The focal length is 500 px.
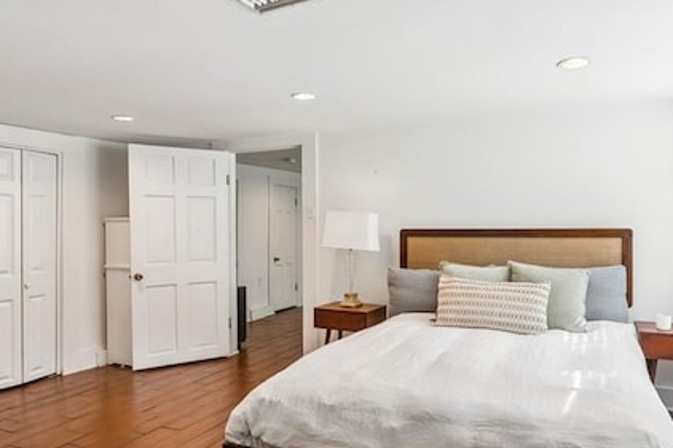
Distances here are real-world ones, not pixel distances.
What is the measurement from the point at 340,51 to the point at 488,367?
1.72m

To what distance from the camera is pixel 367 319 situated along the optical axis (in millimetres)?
4039

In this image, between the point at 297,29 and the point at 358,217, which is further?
the point at 358,217

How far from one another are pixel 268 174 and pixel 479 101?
4780 millimetres

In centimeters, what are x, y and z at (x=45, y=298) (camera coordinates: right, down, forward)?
(-261, 68, 473)

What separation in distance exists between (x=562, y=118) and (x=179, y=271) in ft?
12.3

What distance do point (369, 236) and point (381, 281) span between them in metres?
0.58

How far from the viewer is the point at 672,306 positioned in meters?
3.40

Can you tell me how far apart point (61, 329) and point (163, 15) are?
3.71 meters

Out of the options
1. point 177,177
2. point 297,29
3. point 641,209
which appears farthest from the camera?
point 177,177

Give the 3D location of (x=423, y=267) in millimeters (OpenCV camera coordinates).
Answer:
(748, 367, 4175)

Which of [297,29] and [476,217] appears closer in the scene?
[297,29]

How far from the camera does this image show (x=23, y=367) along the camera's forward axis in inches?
178

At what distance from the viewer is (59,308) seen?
4830mm

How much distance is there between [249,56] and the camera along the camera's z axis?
267 cm

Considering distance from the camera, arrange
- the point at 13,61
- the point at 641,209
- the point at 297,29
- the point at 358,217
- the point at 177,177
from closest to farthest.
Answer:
1. the point at 297,29
2. the point at 13,61
3. the point at 641,209
4. the point at 358,217
5. the point at 177,177

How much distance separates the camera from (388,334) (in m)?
2.97

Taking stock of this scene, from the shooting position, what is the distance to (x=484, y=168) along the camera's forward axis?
4.06 m

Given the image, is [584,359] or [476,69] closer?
[584,359]

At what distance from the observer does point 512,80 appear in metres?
2.99

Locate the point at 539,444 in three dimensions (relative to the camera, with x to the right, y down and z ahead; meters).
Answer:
(0.70, 0.76, 1.64)

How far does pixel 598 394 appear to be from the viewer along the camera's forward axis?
184cm

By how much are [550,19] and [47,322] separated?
187 inches
